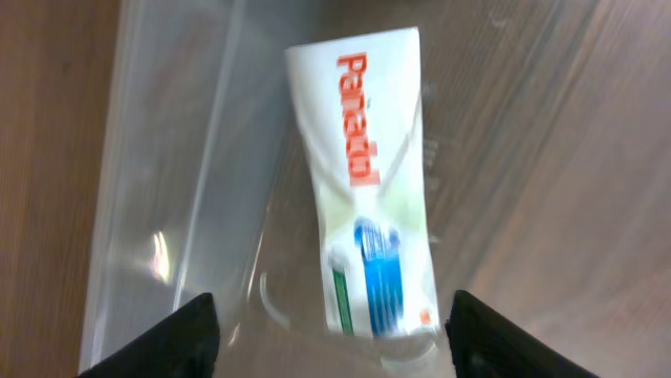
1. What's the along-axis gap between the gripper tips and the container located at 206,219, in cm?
approximately 9.5 cm
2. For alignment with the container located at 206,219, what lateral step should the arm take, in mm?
left by 73 mm
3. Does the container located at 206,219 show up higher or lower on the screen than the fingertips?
higher
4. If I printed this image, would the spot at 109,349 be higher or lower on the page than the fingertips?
lower
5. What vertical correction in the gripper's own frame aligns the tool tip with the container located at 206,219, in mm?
down by 28 mm
